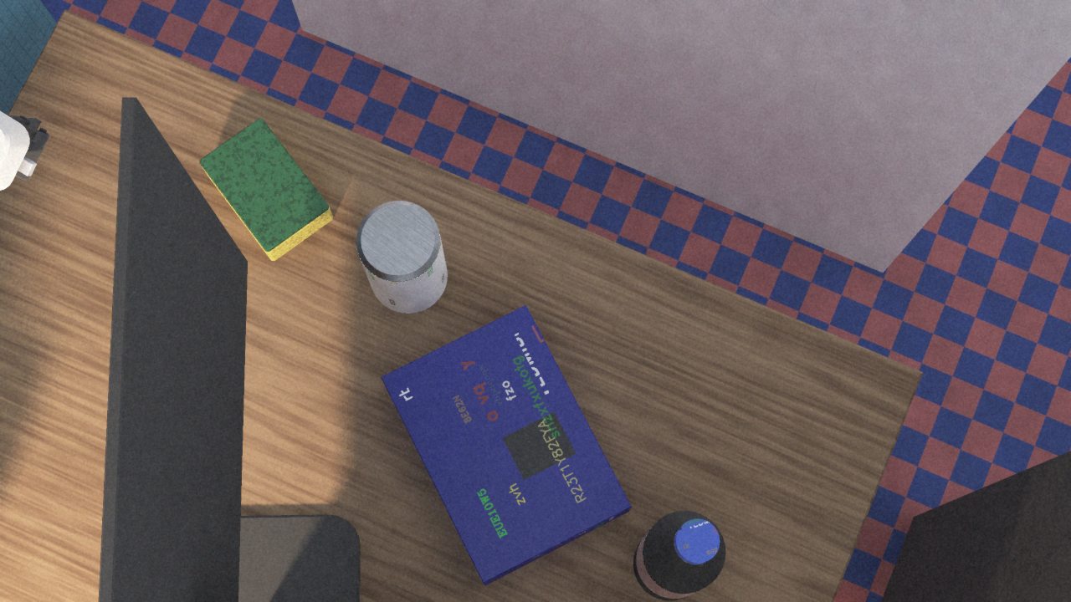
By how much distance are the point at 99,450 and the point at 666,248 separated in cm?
95.0

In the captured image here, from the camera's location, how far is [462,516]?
1.30 metres

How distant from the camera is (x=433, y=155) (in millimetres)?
2136

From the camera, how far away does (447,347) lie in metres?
1.33

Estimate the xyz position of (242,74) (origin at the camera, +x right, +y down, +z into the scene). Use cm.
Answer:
(-39.3, -30.3, 216.1)

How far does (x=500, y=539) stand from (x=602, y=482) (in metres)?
0.09

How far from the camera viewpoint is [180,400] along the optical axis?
1.02 m

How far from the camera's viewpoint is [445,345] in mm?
1328

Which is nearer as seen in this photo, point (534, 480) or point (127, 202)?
point (127, 202)

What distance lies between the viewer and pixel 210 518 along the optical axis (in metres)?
1.11

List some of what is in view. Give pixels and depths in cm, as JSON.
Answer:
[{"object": "sponge", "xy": [267, 189], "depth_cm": 136.1}, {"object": "box", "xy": [505, 445], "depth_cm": 131.0}]

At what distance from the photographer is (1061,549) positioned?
1.34 metres

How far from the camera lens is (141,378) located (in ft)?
3.02

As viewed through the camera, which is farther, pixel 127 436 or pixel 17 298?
pixel 17 298

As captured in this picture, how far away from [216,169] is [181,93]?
0.326 feet

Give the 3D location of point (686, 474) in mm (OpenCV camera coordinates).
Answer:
(126, 145, 1345)

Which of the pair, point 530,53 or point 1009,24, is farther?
point 530,53

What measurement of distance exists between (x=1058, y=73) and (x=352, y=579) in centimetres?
131.6
